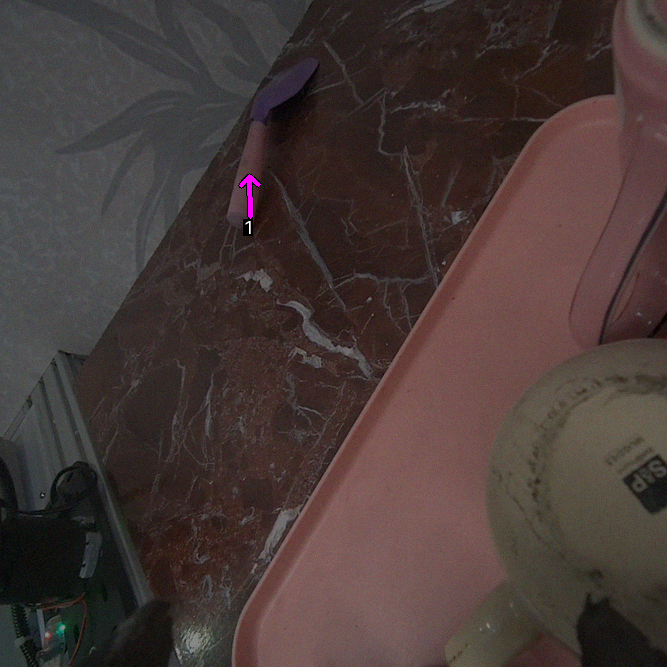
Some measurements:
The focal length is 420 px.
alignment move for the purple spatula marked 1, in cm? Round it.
Left 11 centimetres, up 7 centimetres.
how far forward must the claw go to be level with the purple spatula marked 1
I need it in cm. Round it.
About 39 centimetres.
